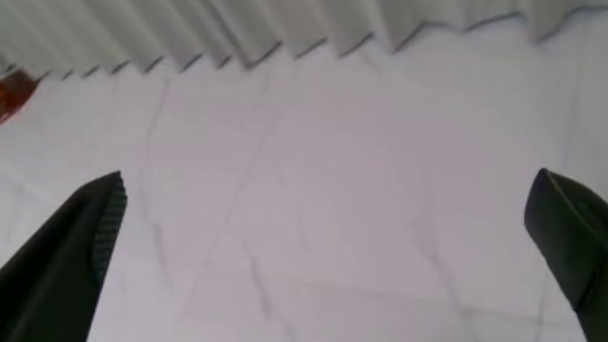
Operator: Depth estimate for the spot at pixel column 10, row 176, please. No need to be exact. Say it as you would aloud.
Robot: Two hundred sixteen centimetres
Operator: is the spot at pixel column 520, row 318 nearer to camera compared to the spot at pixel column 166, row 115
Robot: Yes
Operator: The spot at pixel column 421, row 213 vs the spot at pixel column 47, row 62, which is nearer the lens?
Robot: The spot at pixel column 421, row 213
Operator: Is the spot at pixel column 142, row 121 farther from the camera than the spot at pixel column 179, row 221?
Robot: Yes
Operator: What's the 3D distance the spot at pixel column 179, row 221 to the spot at pixel column 142, row 121? No need to be exact. Say it as you would aloud.
Robot: Fifty-seven centimetres
Operator: Can you estimate how far the spot at pixel column 10, row 176 is from the spot at pixel column 47, row 62? No need to be exact. Say it as you would aloud.
Robot: Fifty-seven centimetres
